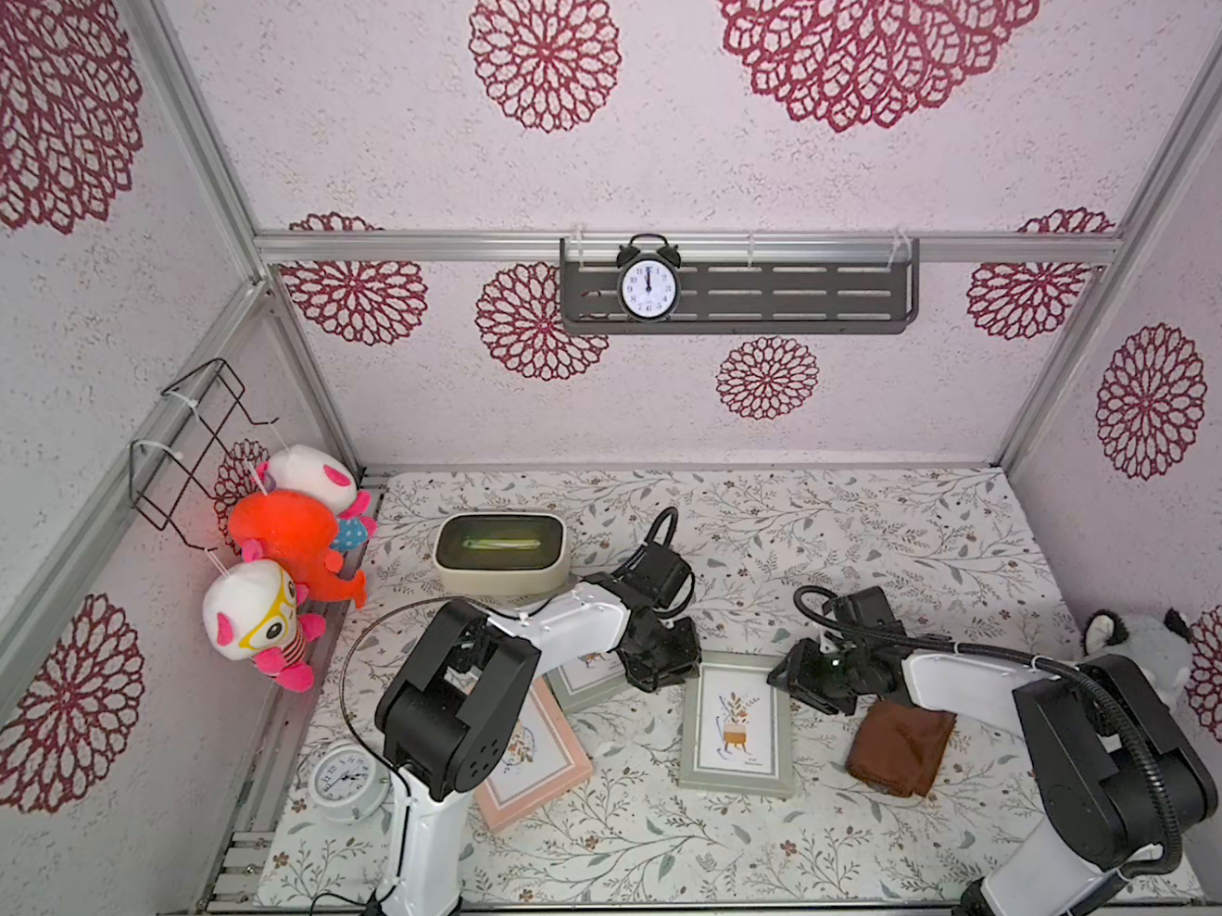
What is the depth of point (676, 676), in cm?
87.9
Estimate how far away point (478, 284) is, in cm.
100.6
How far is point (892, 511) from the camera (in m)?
1.188
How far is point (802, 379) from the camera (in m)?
1.150
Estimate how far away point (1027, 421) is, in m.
1.182
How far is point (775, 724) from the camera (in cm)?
91.6
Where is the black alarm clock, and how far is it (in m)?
(648, 283), 0.913 m
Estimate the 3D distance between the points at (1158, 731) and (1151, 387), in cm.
64.0
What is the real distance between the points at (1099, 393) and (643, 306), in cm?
70.5
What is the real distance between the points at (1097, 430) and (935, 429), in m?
0.253
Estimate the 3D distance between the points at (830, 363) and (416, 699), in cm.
86.1
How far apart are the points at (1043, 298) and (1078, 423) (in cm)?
20.5
